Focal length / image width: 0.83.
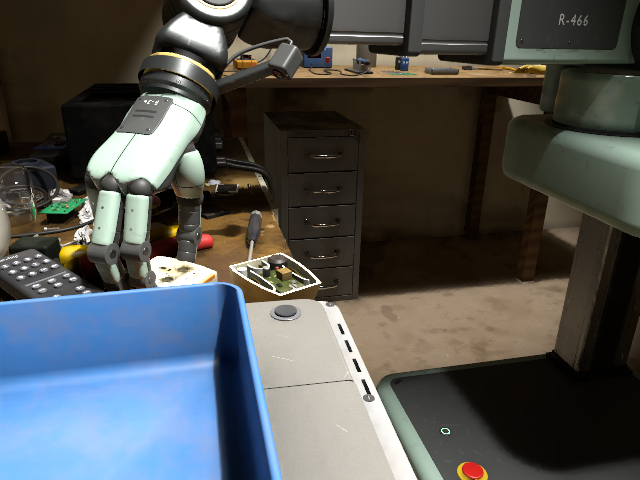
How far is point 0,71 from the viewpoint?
6.192 ft

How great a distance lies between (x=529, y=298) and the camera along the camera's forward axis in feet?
6.49

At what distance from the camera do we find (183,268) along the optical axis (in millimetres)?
449

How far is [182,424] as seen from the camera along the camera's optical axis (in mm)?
220

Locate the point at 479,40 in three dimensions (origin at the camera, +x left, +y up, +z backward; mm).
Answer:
(-165, 206, -551)

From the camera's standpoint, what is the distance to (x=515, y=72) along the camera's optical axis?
6.219ft

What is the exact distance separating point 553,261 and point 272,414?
2.31 m

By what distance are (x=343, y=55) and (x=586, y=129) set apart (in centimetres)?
158.5

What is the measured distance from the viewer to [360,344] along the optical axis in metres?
1.67

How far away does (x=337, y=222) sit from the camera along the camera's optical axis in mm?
1778

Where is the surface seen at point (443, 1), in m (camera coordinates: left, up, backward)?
(-0.120, 0.232, -0.518)

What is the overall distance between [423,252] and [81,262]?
2.04 metres

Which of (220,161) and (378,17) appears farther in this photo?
(220,161)

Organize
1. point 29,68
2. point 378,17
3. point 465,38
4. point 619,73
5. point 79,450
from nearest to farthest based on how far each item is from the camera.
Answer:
point 79,450 < point 378,17 < point 465,38 < point 619,73 < point 29,68

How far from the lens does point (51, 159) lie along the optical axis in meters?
0.77

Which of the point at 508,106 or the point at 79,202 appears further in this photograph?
the point at 508,106

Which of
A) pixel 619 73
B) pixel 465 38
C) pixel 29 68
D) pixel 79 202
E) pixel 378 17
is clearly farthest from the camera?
pixel 29 68

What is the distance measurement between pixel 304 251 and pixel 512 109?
4.085 feet

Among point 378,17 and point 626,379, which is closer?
point 378,17

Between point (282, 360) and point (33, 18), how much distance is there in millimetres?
2035

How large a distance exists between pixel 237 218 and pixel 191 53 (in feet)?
0.69

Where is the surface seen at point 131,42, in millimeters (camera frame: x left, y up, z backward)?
(689, 722, -1948)

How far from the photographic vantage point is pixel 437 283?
208.2cm
